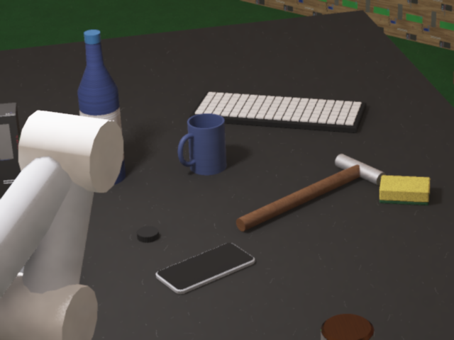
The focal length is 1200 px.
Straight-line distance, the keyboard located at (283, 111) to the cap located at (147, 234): 1.8 ft.
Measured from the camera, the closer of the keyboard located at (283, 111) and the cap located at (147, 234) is the cap.
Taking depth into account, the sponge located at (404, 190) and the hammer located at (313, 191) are 0.5 ft apart.
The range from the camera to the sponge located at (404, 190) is 7.2 ft.
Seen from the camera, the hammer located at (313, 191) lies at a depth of 7.3 ft.
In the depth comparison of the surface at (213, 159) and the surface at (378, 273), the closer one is the surface at (378, 273).
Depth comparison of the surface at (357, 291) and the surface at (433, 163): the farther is the surface at (433, 163).
